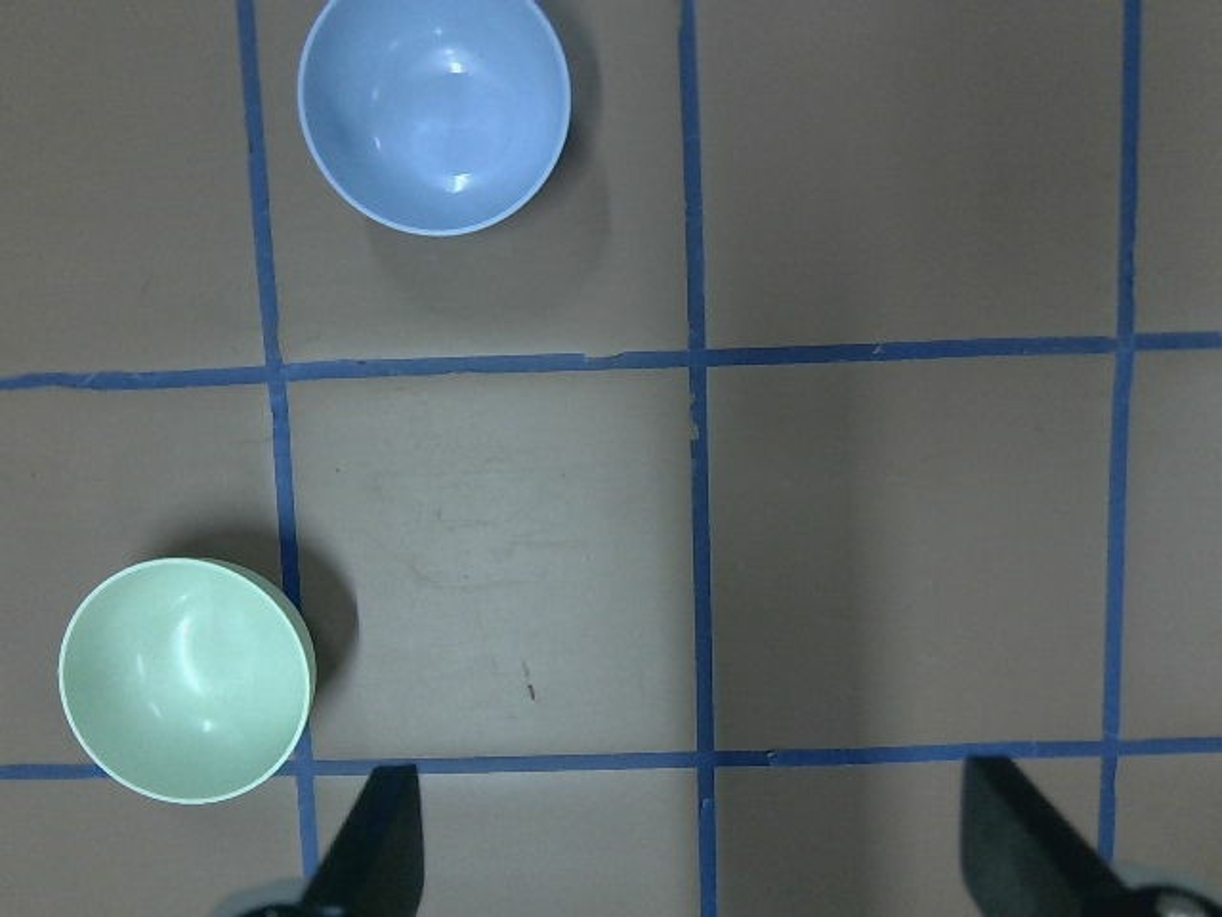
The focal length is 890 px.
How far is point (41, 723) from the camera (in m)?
0.535
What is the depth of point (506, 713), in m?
0.529
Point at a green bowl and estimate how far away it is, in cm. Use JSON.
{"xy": [184, 654], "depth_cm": 51.9}
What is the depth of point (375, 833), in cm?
12.2
